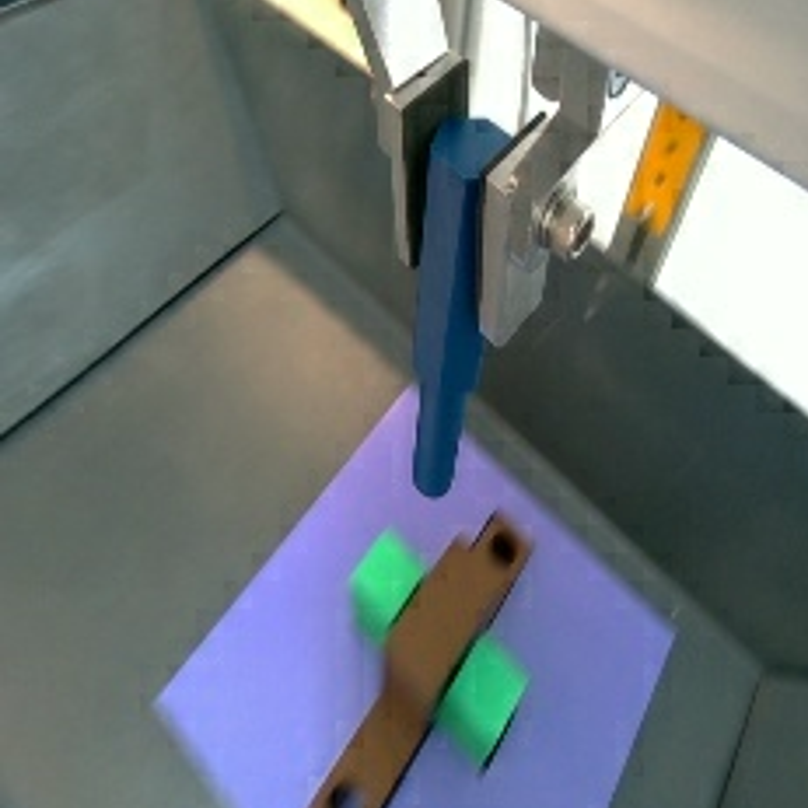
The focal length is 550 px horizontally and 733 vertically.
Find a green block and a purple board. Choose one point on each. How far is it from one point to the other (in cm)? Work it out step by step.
Green block: pixel (487, 690), depth: about 28.2 cm
Purple board: pixel (271, 697), depth: about 32.1 cm
Offset across the image: about 12.6 cm
Depth offset = 32.1 - 28.2 = 3.9 cm
Distance = sqrt(offset across the image^2 + depth offset^2) = sqrt(12.6^2 + 3.9^2) = 13.2 cm
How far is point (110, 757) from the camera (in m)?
0.34
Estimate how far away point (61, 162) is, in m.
0.46
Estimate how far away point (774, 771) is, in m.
0.36
